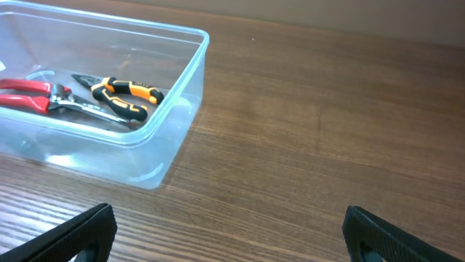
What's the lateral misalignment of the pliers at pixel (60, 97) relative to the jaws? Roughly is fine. 0.23 m to the left
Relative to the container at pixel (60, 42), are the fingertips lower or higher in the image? lower
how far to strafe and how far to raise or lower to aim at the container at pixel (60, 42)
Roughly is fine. 0.25 m to the left and 0.05 m up
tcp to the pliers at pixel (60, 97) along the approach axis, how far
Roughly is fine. 0.22 m
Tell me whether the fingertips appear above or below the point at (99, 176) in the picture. below
